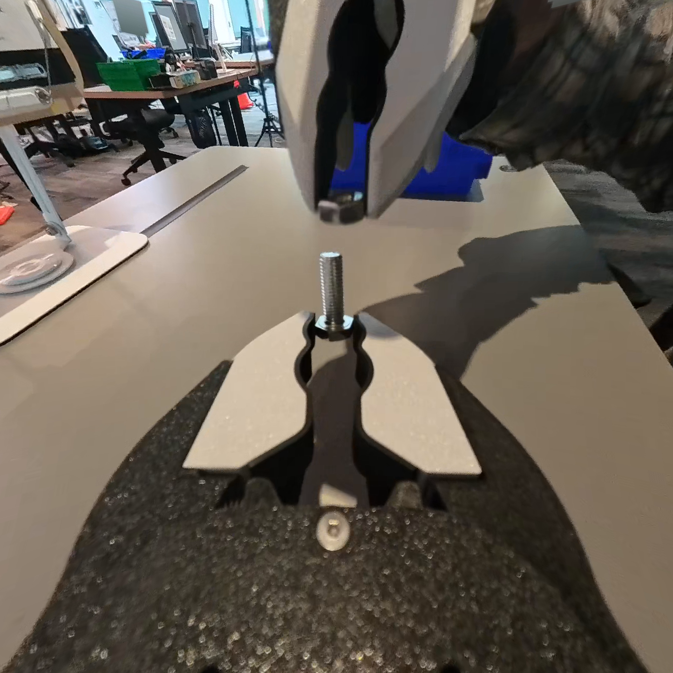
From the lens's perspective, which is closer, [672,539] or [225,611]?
[225,611]

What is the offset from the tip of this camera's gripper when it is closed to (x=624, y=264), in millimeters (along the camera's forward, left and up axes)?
(1386, -1563, 380)

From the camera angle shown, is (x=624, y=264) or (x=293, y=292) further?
(x=624, y=264)

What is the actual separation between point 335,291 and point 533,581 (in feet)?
0.326

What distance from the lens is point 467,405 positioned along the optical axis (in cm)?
8.0

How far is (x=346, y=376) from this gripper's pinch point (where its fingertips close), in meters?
0.096

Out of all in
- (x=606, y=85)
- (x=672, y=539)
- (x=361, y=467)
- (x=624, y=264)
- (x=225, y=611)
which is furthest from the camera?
(x=624, y=264)

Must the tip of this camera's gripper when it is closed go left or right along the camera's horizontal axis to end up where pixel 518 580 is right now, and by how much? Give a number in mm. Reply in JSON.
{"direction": "right", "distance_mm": 29}

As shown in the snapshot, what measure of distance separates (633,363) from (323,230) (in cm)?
35.6

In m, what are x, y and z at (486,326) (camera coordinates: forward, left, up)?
(0.263, -0.139, 0.009)

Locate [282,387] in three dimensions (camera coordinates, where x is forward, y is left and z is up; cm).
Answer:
(8.4, 1.6, -1.5)

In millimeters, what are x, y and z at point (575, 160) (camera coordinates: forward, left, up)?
(238, -201, 148)

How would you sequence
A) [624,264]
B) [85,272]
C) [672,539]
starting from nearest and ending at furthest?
1. [672,539]
2. [85,272]
3. [624,264]

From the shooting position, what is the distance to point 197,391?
8.3 cm

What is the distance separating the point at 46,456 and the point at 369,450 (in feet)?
0.807

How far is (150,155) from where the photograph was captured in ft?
6.736

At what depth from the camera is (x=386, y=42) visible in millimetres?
122

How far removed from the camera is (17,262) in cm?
34.0

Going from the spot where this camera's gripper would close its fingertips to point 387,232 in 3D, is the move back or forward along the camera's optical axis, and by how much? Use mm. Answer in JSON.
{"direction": "forward", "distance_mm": 246}

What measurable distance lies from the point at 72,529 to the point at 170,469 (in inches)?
6.88

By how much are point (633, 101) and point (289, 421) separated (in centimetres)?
30.8

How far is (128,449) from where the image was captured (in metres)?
0.194

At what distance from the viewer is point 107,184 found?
2.581m

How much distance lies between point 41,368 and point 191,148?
405.2 centimetres

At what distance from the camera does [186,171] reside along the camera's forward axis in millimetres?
597

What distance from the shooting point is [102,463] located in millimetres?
188

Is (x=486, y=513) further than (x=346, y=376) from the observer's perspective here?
No
